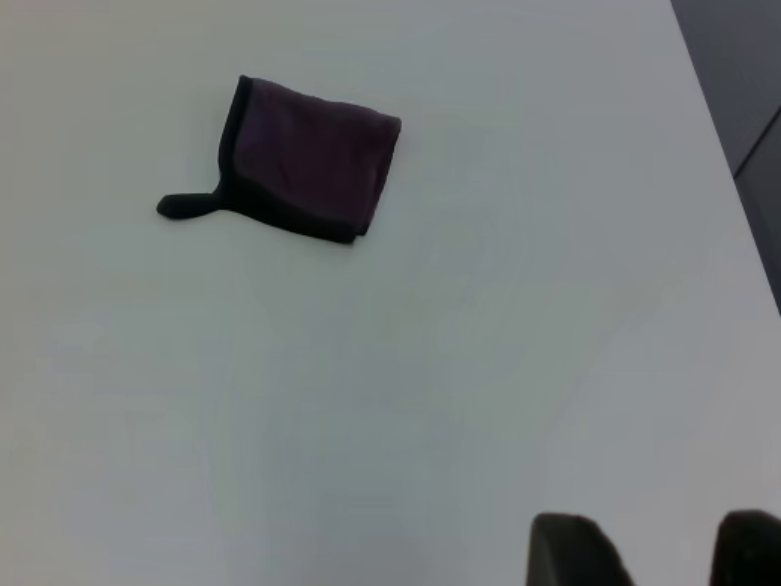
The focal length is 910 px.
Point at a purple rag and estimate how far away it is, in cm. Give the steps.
Position in the image: (309, 155)
Edges: (264, 222), (299, 93)
Apparent size = sqrt((299 - 264)**2 + (222 - 93)**2) = 134 px
Actual size ~ 9.2 cm
Distance = focal length * actual size / apparent size = 910 * 9.2 / 134 = 62.5 cm
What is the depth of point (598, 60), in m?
0.70
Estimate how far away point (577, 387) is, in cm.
55.5
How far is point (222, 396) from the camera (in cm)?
53.7
